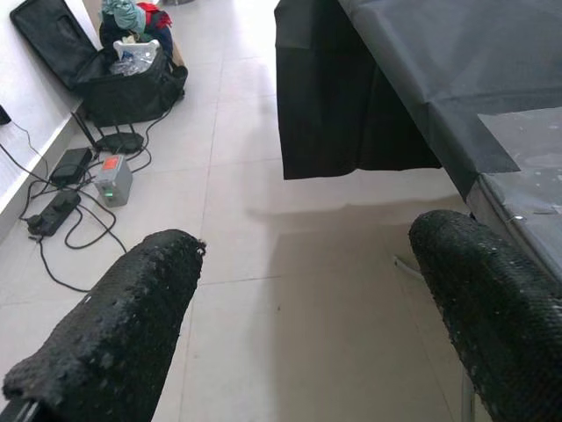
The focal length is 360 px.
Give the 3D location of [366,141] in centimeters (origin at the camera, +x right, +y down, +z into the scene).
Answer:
(19.8, -16.9, 83.3)

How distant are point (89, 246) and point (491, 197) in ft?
3.979

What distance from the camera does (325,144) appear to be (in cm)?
85.4

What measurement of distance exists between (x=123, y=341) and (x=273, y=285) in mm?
934

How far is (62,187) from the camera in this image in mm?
1358

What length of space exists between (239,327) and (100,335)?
2.907 ft

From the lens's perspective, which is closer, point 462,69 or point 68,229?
point 462,69

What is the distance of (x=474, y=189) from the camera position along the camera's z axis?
0.176 metres

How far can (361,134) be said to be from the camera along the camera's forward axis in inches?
32.69

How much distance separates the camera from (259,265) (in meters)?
1.030

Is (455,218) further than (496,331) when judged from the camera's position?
Yes

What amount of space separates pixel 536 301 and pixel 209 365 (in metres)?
0.882

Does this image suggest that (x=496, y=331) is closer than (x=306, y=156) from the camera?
Yes

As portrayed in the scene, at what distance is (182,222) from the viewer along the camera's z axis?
1179 millimetres

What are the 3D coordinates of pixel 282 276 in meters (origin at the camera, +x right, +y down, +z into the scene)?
(0.002, 0.171, 0.997)

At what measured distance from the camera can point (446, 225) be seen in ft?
0.296

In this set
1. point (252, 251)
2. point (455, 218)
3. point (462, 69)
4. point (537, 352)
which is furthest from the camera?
point (252, 251)

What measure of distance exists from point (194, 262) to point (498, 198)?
5.38 inches

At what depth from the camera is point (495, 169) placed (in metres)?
0.172

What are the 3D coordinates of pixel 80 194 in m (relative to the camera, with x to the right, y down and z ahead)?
(-0.746, -0.076, 1.334)

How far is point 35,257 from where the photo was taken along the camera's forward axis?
1135 millimetres

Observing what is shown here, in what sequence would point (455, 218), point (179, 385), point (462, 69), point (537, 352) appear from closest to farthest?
point (537, 352) < point (455, 218) < point (462, 69) < point (179, 385)
